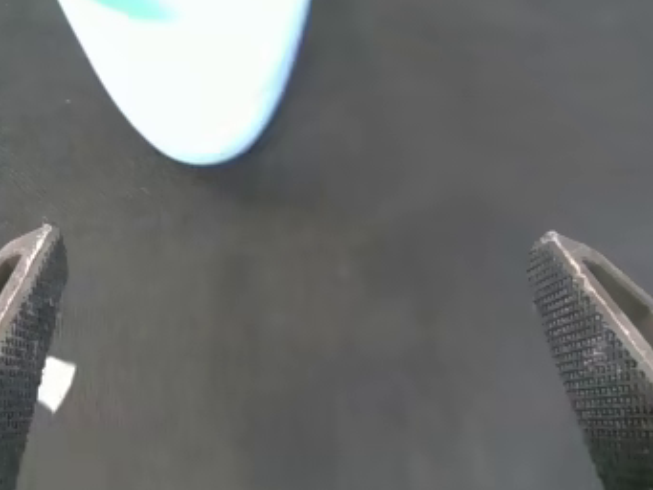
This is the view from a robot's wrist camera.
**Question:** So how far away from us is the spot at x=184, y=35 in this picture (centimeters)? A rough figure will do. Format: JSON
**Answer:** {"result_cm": 15}

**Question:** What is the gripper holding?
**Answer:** Nothing

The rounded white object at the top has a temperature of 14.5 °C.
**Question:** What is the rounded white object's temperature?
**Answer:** The rounded white object's temperature is 14.5 °C.

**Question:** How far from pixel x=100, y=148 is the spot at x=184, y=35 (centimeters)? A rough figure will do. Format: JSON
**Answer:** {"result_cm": 11}

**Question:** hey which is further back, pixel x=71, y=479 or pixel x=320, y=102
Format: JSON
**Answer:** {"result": "pixel x=320, y=102"}

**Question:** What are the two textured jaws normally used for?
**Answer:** They are used for gripping and picking up objects.

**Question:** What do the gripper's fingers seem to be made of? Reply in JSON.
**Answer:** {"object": "gripper fingers", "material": "metal"}

